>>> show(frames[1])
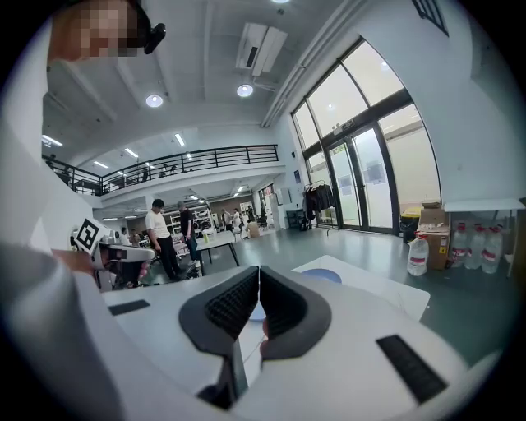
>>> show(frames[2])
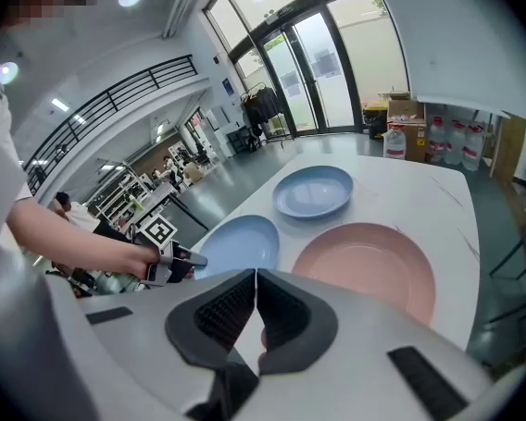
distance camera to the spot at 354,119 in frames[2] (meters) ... 2.10
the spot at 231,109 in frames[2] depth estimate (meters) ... 3.50
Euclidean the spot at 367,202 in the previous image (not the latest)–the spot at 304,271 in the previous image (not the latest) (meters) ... 2.91
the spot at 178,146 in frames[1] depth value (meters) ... 4.09
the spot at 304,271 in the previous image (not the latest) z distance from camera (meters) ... 0.72
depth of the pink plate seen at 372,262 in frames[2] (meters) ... 0.22
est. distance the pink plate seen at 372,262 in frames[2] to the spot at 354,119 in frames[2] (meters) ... 3.03
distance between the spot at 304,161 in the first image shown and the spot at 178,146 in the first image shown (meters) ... 4.90
